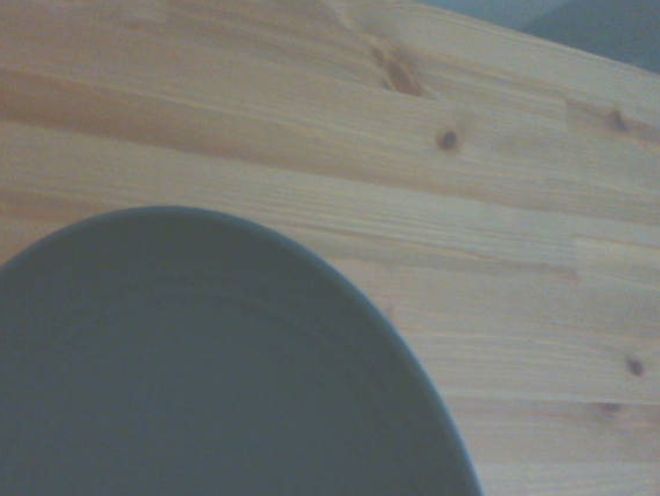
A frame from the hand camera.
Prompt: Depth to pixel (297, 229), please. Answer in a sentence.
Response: The distance from the camera to pixel (297, 229) is 47.1 cm.

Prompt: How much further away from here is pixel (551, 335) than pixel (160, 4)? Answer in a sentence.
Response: Behind pixel (160, 4), at a greater camera distance, sits pixel (551, 335), by 7.2 cm.

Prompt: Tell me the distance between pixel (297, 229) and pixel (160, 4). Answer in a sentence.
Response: From pixel (297, 229) to pixel (160, 4) it is 17.2 cm.

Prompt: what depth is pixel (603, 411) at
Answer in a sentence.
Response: In camera coordinates, pixel (603, 411) has a depth of 54.8 cm.

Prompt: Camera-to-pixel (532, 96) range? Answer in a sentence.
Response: The scene depth at pixel (532, 96) is 60.4 cm.

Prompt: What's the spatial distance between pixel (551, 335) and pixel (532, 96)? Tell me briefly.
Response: Straight-line distance, pixel (551, 335) to pixel (532, 96): 20.5 cm.

